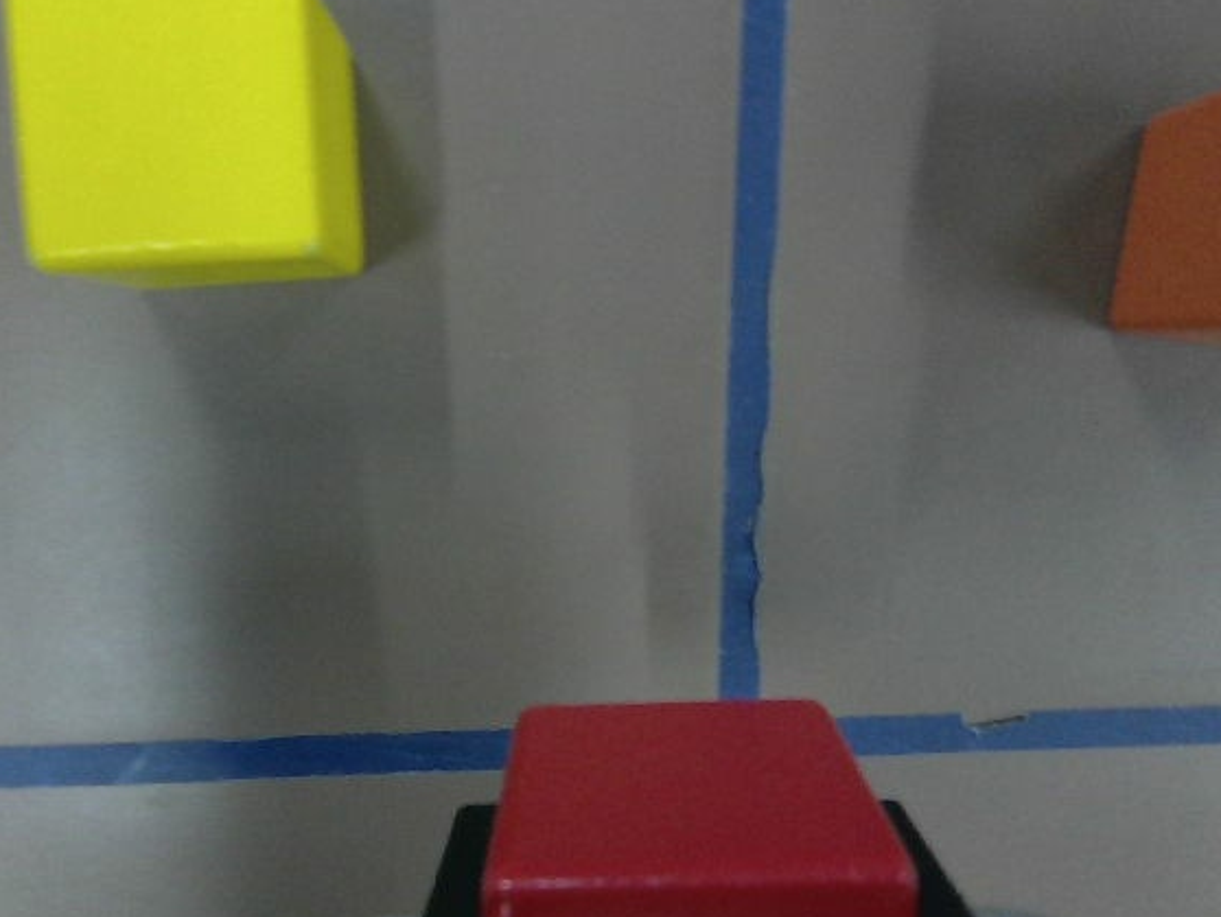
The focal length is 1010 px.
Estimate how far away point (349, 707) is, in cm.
23.2
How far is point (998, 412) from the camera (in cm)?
23.3
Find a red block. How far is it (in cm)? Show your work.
Position in the image: (701, 861)
Opposite edges: (489, 859), (906, 859)
Span in pixels = 906 - 489 = 417 px
True span ≈ 4.8 cm
Distance from the camera = focal length × true span / span in pixels = 1010 × 4.8 / 417 = 11.6 cm
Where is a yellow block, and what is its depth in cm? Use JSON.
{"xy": [184, 106], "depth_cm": 16.9}
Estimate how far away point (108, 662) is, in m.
0.227
